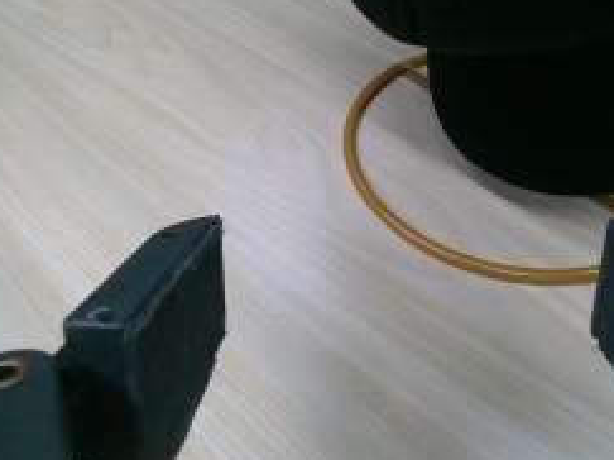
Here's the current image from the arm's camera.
How far away from the viewer does the surface at (x=125, y=36) sit?
[A] 147.6 cm
[B] 310.3 cm
[C] 33.4 cm
[D] 70.2 cm
-> C
Depth to the surface at (x=496, y=208), please.
[A] 38.7 cm
[B] 13.0 cm
[C] 22.4 cm
[D] 67.0 cm
-> C
How far from the camera would you say the surface at (x=448, y=362) is?
[A] 32.3 cm
[B] 5.9 cm
[C] 10.3 cm
[D] 18.3 cm
-> D
Is the surface at (x=547, y=433) located more distant from the camera compared to the surface at (x=79, y=82)?
[A] No
[B] Yes
-> A
Depth of the surface at (x=213, y=438) from the viewer?
[A] 17.4 cm
[B] 150.0 cm
[C] 35.7 cm
[D] 73.2 cm
-> A
Can you measure the surface at (x=79, y=82) to the surface at (x=496, y=208)?
[A] 90.2 cm
[B] 22.9 cm
[C] 45.4 cm
[D] 179.1 cm
-> B
